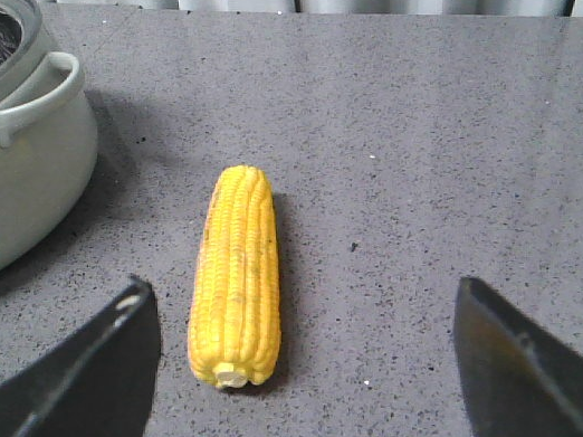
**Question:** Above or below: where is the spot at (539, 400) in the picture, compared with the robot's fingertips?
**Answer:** Below.

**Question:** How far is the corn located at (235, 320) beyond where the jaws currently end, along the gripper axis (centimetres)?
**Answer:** 14.3 centimetres.

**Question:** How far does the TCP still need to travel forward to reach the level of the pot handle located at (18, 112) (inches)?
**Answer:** 8.4 inches.

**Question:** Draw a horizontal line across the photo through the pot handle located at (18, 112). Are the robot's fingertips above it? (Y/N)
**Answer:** N.

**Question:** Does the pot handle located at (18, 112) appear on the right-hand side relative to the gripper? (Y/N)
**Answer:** N.

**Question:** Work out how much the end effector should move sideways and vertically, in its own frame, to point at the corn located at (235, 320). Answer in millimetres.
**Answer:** Left 35 millimetres, down 104 millimetres.

